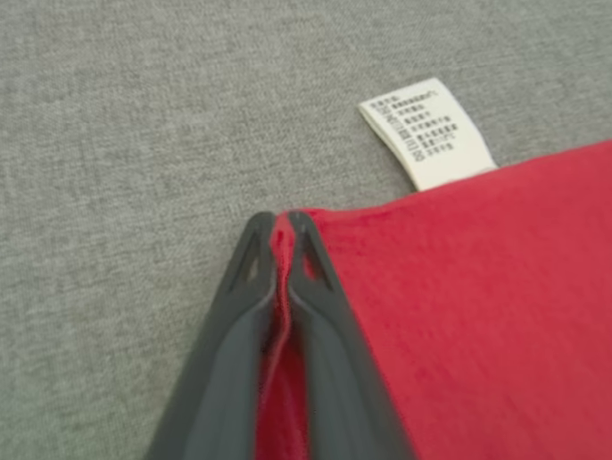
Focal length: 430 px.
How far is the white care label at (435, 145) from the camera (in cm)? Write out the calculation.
Real size ≈ 2.9 cm
Opposite edges: (397, 89), (459, 179)
Apparent size = √((459 - 397)² + (179 - 89)²) = 109 px
Distance = focal length × real size / apparent size = 430 × 2.9 / 109 = 11.4 cm
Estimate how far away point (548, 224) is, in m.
0.105
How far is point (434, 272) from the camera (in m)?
0.098
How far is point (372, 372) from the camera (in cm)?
6.7
